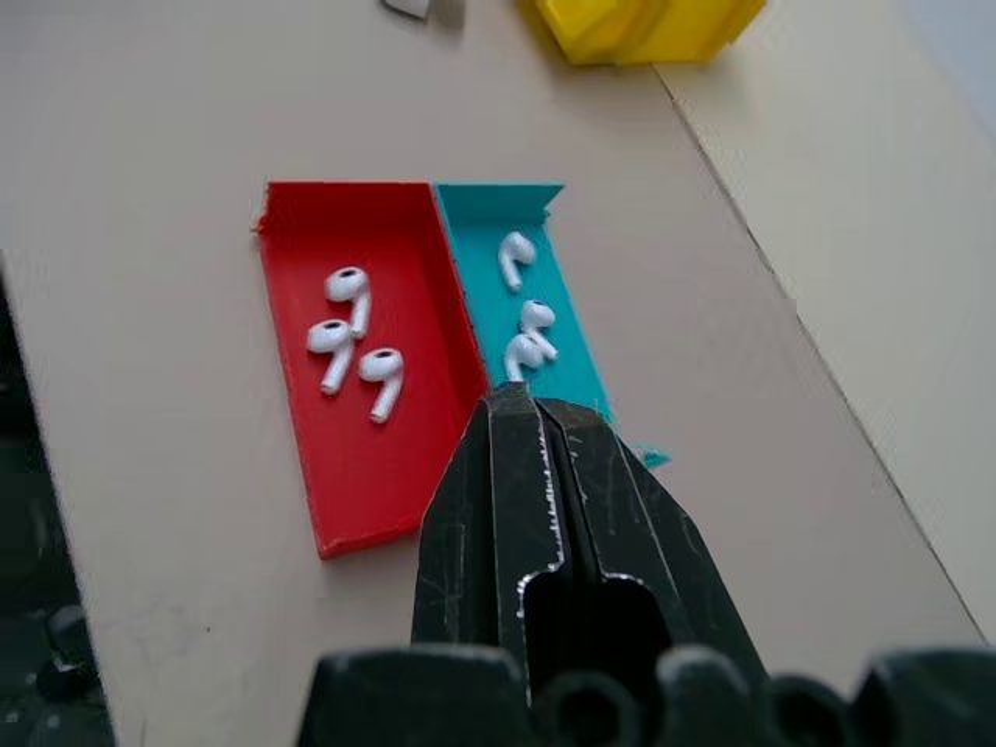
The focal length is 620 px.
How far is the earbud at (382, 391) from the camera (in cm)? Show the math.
Actual size ≈ 3.1 cm
Endpoints: (382, 349), (382, 422)
Size in pixels = 422 − 349 = 73 px
Depth = focal length × actual size / size in pixels = 620 × 3.1 / 73 = 26.3 cm
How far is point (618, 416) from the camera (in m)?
0.303
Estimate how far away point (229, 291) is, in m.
0.258
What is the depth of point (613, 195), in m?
0.368
